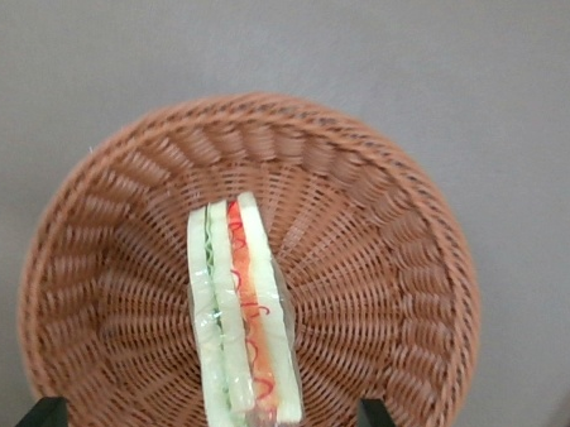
> How far are you from the sandwich @ (242, 332)? Measure from the fingertips. Give it in centimeters. No need to be exact.
The gap is 9 centimetres.
